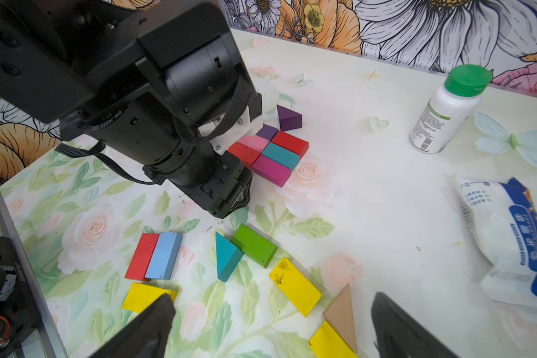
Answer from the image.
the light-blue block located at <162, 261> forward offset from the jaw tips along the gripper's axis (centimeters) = 13.8
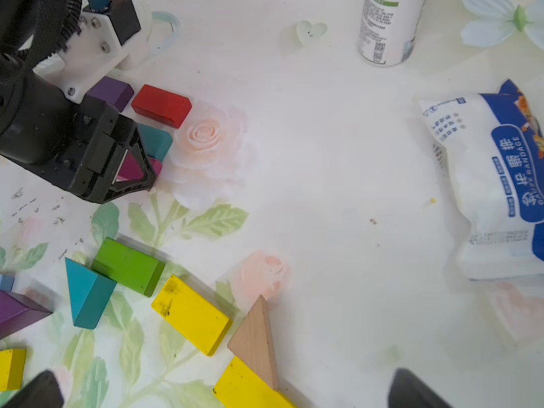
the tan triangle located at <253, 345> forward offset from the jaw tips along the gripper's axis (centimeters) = 9.6
